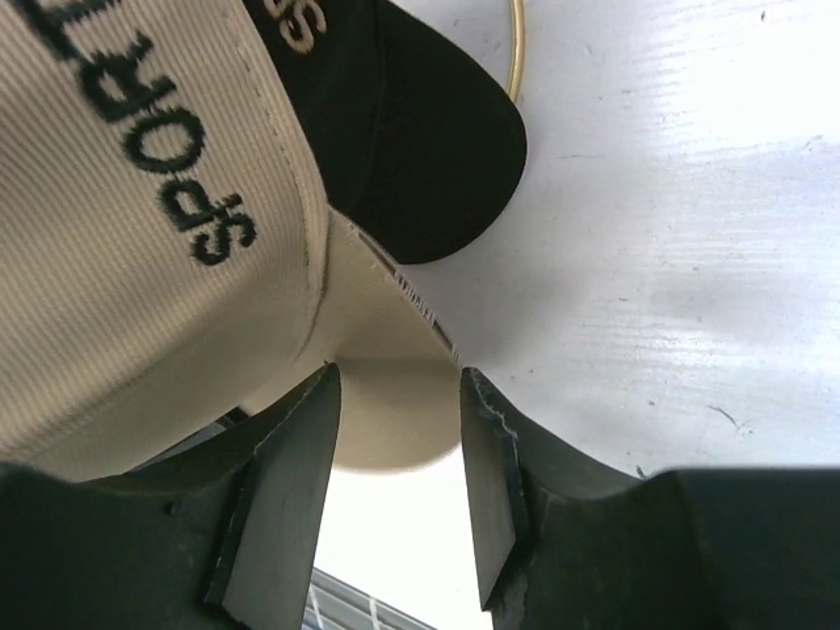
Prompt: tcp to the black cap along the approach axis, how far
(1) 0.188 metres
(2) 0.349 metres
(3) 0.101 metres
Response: 3

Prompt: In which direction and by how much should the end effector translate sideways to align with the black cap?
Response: 0.017 metres right.

